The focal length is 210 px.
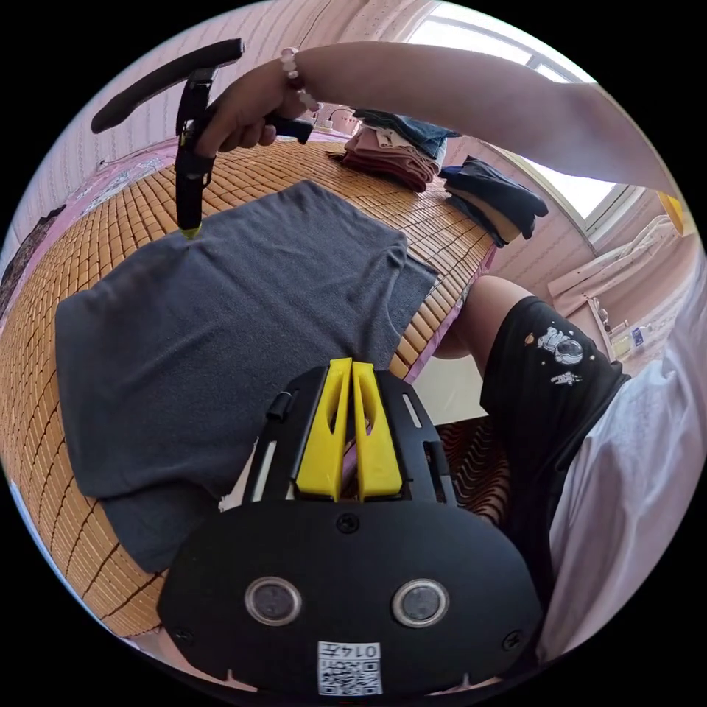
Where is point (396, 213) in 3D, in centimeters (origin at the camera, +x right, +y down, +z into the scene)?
(7.6, -28.2, 33.5)

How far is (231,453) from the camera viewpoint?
0.377 ft

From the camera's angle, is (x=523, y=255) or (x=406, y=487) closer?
(x=406, y=487)

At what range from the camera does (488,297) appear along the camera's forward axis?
0.998 ft

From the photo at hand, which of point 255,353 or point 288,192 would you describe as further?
point 288,192

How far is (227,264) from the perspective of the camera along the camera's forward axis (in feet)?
0.563

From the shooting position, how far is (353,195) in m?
0.316

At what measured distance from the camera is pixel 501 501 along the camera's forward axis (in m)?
0.169

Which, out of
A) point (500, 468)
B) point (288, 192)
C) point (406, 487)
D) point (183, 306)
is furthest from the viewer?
point (288, 192)

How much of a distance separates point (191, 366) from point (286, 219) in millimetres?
215

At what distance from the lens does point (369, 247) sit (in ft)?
0.798

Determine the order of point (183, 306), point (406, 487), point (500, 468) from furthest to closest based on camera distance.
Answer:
point (500, 468) > point (183, 306) > point (406, 487)

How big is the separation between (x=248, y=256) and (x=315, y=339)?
121 millimetres

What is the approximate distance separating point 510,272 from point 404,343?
4.943 ft

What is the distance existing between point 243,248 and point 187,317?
0.323 ft

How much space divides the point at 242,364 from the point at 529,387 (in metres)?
0.298

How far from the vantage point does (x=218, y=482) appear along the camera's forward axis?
0.103 metres

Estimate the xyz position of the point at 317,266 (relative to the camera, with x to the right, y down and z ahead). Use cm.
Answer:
(-4.1, -9.8, 20.3)

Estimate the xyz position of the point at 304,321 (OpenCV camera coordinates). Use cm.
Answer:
(-4.5, -3.3, 17.2)

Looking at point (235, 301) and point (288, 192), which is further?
point (288, 192)

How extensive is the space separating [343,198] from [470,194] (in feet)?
1.485

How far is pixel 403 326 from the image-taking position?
0.202 meters

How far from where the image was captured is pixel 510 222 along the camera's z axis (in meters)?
0.431
